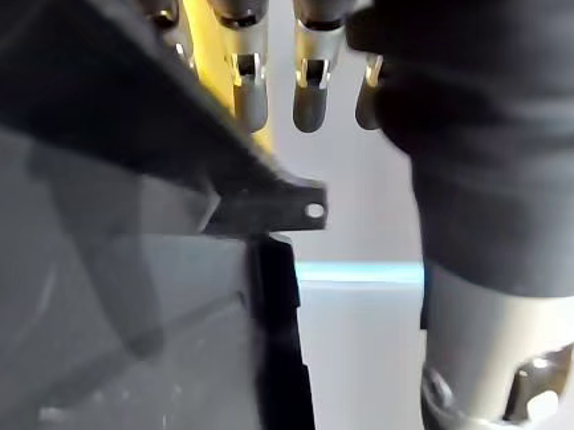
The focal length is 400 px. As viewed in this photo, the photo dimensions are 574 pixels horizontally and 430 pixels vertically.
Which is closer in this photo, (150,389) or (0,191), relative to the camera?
(0,191)

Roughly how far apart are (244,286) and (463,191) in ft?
0.373

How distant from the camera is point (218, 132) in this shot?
8.7cm

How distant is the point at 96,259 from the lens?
0.086 meters

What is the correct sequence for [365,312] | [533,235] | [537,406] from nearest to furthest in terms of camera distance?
[533,235] < [537,406] < [365,312]

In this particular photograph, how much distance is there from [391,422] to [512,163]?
0.722 meters

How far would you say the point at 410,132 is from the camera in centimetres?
6.8

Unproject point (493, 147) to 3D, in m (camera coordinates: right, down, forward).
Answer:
(0.031, -0.010, 0.059)

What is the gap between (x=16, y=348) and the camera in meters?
0.067

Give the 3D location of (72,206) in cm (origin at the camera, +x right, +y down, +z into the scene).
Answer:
(-4.3, -0.2, 8.2)

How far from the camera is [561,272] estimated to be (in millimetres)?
71

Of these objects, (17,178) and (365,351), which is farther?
(365,351)

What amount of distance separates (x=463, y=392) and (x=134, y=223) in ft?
0.320

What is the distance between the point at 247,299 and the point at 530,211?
0.401ft

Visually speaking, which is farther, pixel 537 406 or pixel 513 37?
pixel 537 406

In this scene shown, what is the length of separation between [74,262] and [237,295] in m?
0.086

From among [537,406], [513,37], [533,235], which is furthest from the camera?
[537,406]

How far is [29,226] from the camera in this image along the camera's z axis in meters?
0.072

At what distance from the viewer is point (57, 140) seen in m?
0.079

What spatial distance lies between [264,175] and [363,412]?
2.144ft

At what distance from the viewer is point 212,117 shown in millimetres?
81

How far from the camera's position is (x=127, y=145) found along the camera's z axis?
0.285ft

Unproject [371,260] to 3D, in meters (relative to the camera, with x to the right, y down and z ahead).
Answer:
(0.134, 0.072, 0.621)
